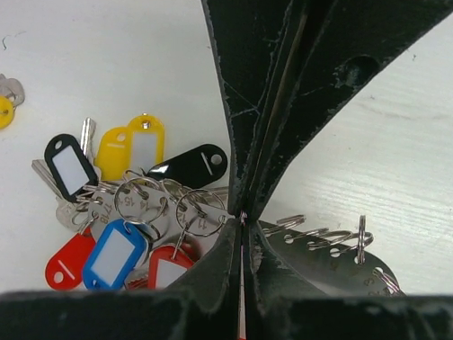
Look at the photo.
Which one, the red tag at (165, 268) or the black tag at (72, 171), is not the leftmost of the two?
Answer: the red tag
Scanning the photo from right to left, which object comes up first: the red-tagged key at (64, 268) or the red tag at (165, 268)?
Answer: the red tag
Sliding the red-tagged key at (64, 268) straight sideways out of the frame, which way is the longer trip, left or right?
Answer: right
Poking the black tag at (72, 171) so it moves toward the image's vertical centre line: left or right side?
Answer: left
